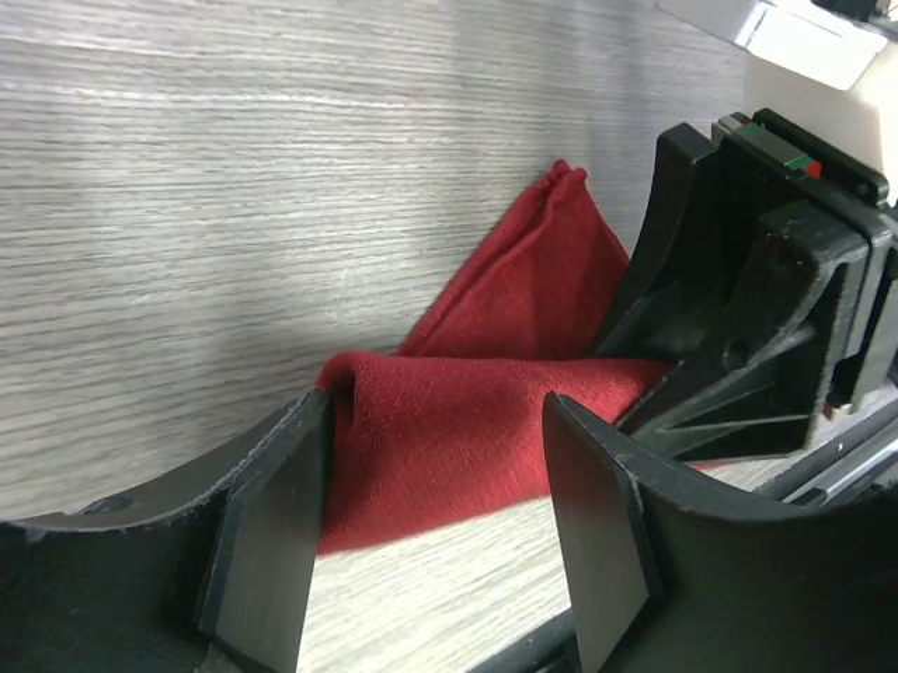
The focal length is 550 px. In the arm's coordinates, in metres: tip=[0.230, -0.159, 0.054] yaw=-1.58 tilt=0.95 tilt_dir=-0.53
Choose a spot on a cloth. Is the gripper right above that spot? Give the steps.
Cloth: at (438, 442)
Spot straight below the gripper: (417, 400)
Gap right in the image ≈ 0.004 m
Gap up in the image ≈ -0.012 m
Image right, in the arm's axes = (cos(yaw), sin(yaw)) = (cos(-1.58), sin(-1.58)) = (-0.009, -1.000)
Image up, in the arm's axes = (-sin(yaw), cos(yaw)) = (1.000, -0.009)
Move = gap right × image right + gap up × image up = 0.004 × (-0.009, -1.000) + (-0.012) × (1.000, -0.009) = (-0.012, -0.004) m
New position = tip + move = (0.230, -0.159) + (-0.012, -0.004) = (0.218, -0.163) m
Length of the move = √((-0.012)² + (-0.004)²) = 0.013 m
Lined up (within 0.02 m)? 0.013 < 0.02, so yes
